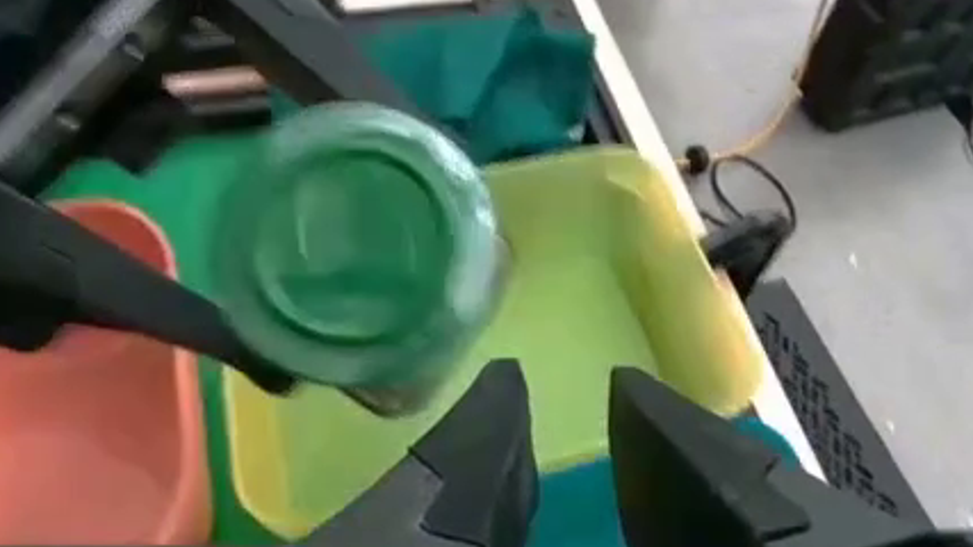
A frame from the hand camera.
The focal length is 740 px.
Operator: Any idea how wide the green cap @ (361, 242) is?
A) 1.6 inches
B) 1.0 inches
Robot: A)
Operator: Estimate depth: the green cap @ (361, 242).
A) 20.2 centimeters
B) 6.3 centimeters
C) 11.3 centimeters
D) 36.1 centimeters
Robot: C)
